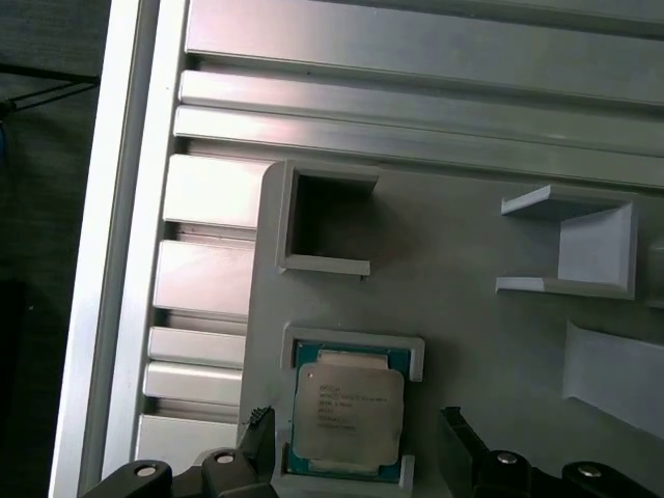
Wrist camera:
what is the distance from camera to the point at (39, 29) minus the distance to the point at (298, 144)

87 centimetres

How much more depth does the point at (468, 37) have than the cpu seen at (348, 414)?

3 centimetres

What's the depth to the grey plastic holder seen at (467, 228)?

18 centimetres

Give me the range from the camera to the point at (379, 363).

17 centimetres

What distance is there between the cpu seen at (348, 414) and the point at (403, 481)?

4 centimetres

